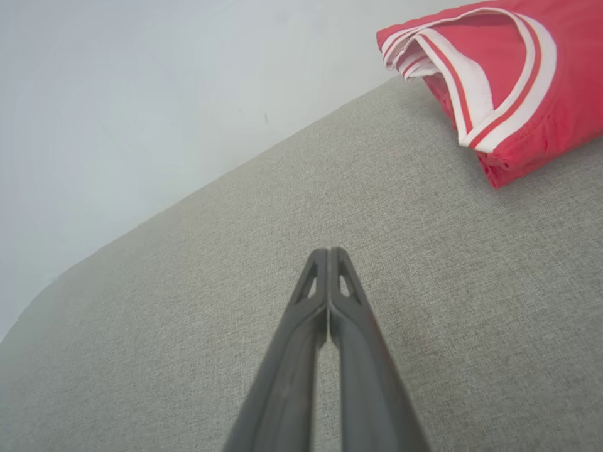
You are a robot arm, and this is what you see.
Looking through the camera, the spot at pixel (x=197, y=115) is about 59.5 centimeters away.
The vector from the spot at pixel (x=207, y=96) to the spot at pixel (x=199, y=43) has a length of 8.0 centimeters.
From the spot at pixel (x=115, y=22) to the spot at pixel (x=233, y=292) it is 50.5 centimeters.
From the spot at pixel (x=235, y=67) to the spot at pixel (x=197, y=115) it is 11.2 centimeters.
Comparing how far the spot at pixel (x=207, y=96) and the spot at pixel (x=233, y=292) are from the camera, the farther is the spot at pixel (x=207, y=96).
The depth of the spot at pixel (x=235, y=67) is 54.7 centimeters.
